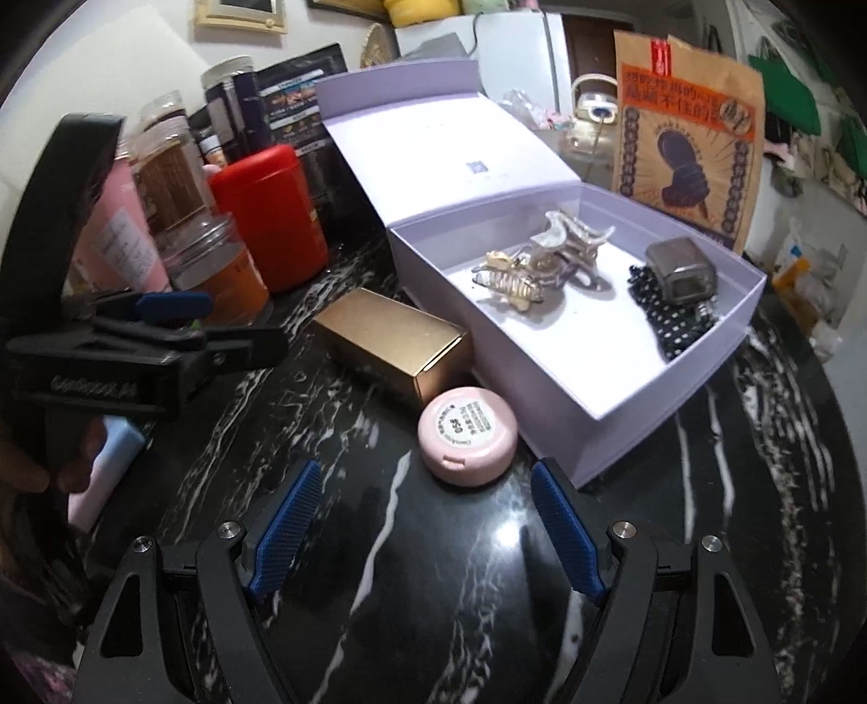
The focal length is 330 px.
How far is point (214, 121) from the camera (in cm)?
20.2
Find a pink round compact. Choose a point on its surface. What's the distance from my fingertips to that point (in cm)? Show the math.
Where the fingertips would meet: pixel (430, 461), depth ≈ 12.9 cm
Pink round compact: pixel (467, 434), depth ≈ 14.7 cm
Ahead = object depth - fingertip depth = 14.7 - 12.9 = 1.8 cm
Right of the fingertips ≈ 1.7 cm
Down from the fingertips ≈ -0.8 cm
Straight-line distance = √(ahead² + right² + down²) = √(1.8² + 1.7² + (-0.8)²) = 2.6 cm
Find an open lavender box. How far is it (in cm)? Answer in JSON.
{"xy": [542, 390], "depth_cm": 12.7}
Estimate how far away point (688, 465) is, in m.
0.13
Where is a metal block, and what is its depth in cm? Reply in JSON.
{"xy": [678, 293], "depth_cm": 16.9}
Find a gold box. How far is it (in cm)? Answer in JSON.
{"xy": [390, 339], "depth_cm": 18.1}
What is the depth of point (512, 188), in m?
0.27
